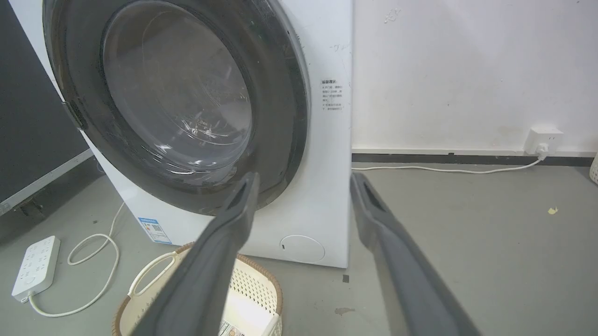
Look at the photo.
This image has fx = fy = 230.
Which is nearer in depth, the door located at (177,94) or pixel (530,123)?
[A] pixel (530,123) [B] the door located at (177,94)
Answer:
[B]
Can you estimate how far pixel (459,136) is from the door located at (177,94)?
[A] 94.6 centimetres [B] 52.1 centimetres
Answer:
[A]
Find how much deeper pixel (59,125) is than pixel (144,167) in this image.
[A] 47.0 centimetres [B] 91.6 centimetres
Answer:
[A]
For the log: distance between pixel (59,125) and pixel (480,234)?
[A] 165.1 centimetres [B] 105.1 centimetres
Answer:
[A]
How far is pixel (530,123) away from pixel (482,145)?
[A] 10.9 centimetres [B] 16.5 centimetres
Answer:
[B]
